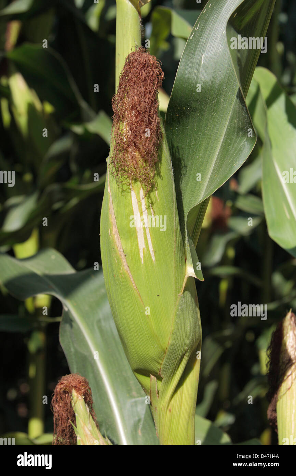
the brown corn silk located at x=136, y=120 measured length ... 11 cm
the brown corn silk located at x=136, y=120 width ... 3 cm
